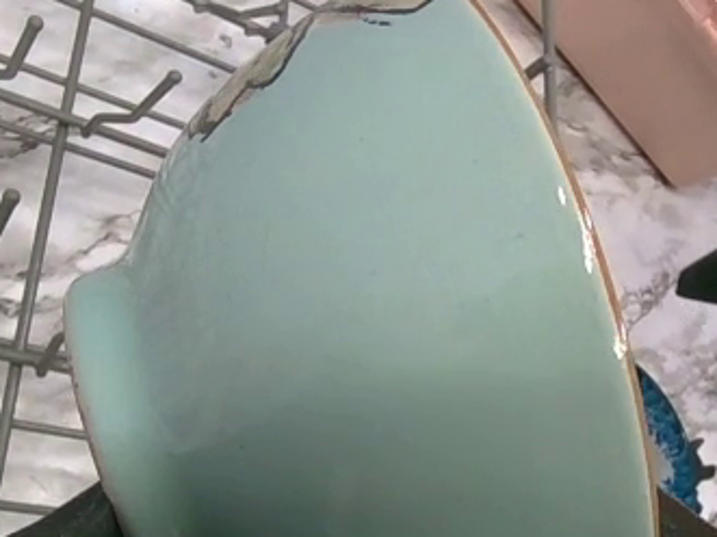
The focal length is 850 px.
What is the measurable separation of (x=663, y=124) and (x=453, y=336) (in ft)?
1.892

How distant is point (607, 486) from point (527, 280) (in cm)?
2.5

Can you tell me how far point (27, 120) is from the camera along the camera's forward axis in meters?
0.392

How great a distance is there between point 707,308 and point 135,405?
23.35 inches

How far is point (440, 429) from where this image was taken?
9.4cm

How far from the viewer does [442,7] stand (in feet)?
0.344

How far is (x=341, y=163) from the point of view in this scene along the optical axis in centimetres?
10.1

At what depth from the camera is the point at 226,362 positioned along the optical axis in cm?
10.4

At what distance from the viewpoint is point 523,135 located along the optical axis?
0.308ft

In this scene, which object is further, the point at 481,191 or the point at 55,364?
the point at 55,364

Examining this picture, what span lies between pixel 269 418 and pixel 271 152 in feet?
0.106

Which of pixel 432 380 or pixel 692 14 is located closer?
pixel 432 380

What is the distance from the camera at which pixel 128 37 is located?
43.9cm

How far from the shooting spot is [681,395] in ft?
1.877

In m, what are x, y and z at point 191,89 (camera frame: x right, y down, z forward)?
(-0.083, -0.088, 0.446)

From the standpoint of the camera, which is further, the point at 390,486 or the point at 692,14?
the point at 692,14

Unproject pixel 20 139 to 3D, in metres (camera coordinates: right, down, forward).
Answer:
(-0.145, -0.054, 0.386)

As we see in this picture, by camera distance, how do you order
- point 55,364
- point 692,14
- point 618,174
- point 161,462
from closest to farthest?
point 161,462, point 55,364, point 692,14, point 618,174

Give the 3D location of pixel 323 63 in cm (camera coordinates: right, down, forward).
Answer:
(-0.4, -2.5, 10.9)

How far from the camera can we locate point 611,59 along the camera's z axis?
1.988 feet

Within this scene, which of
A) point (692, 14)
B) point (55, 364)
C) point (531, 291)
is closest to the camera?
point (531, 291)

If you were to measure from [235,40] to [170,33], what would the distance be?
0.036 meters
